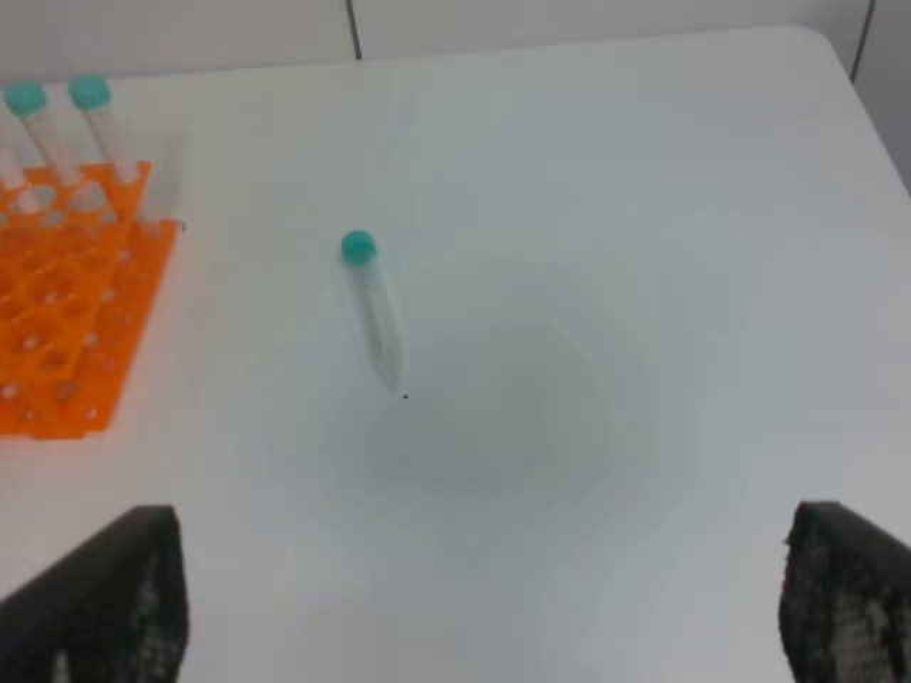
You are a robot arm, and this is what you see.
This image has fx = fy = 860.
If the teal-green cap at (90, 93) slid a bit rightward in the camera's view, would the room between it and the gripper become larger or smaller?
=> Smaller.
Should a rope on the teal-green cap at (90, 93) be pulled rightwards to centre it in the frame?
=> Yes.
